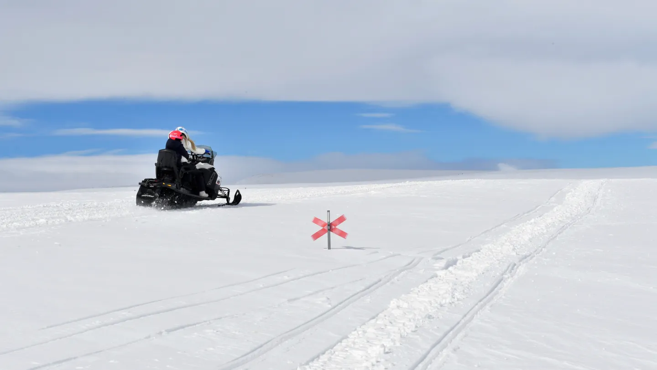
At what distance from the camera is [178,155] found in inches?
660

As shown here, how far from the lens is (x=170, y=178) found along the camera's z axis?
16.5 m

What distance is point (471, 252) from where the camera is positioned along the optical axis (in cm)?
1032

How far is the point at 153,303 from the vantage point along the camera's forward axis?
636 centimetres

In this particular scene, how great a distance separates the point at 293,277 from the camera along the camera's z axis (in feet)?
26.0

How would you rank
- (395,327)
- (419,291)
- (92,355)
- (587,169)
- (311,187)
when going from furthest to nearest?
1. (587,169)
2. (311,187)
3. (419,291)
4. (395,327)
5. (92,355)

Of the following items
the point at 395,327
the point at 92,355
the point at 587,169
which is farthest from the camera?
the point at 587,169

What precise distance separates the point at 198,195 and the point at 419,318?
12.9 meters

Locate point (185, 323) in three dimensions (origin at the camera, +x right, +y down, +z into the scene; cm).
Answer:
(-145, 140, 566)

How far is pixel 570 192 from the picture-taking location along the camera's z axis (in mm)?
26016

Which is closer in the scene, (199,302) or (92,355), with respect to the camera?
(92,355)

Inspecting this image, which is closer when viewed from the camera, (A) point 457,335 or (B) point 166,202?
(A) point 457,335

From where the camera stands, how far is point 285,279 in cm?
777

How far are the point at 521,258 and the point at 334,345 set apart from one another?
595 cm

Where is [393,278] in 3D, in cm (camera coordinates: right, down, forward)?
(92, 134, 795)

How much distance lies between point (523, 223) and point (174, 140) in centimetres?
1036

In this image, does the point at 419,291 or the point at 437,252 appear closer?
the point at 419,291

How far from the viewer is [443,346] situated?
204 inches

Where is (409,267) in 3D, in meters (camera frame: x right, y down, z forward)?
(1.27, 1.31, 8.77)

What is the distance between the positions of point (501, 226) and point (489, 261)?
5.25 metres

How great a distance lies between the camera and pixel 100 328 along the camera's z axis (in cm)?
543

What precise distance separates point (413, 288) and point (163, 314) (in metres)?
3.22

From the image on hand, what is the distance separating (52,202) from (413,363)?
726 inches
